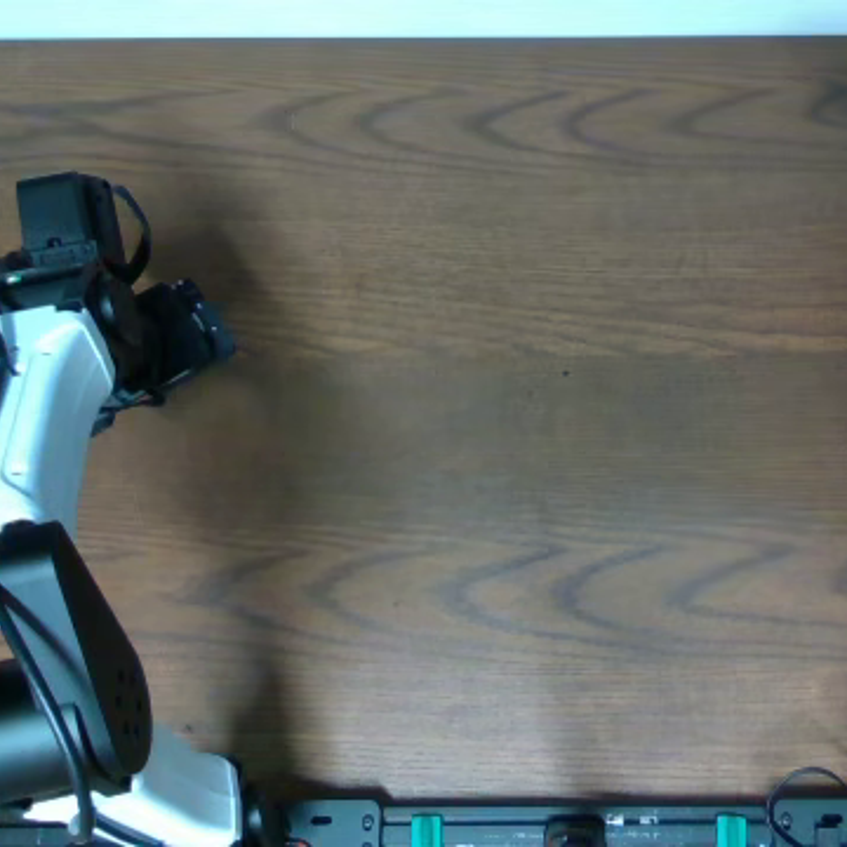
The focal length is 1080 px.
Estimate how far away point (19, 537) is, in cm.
44.4
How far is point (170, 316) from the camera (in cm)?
78.8
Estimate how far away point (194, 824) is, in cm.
62.3
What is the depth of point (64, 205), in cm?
66.6
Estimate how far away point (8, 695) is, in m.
0.459
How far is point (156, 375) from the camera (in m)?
0.773
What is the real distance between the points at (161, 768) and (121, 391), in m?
0.303
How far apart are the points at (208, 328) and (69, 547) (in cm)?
37.9
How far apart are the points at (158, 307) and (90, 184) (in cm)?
11.9
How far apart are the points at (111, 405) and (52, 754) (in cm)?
37.3
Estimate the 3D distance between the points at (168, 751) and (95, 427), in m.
0.296
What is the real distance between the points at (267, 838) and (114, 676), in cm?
29.3
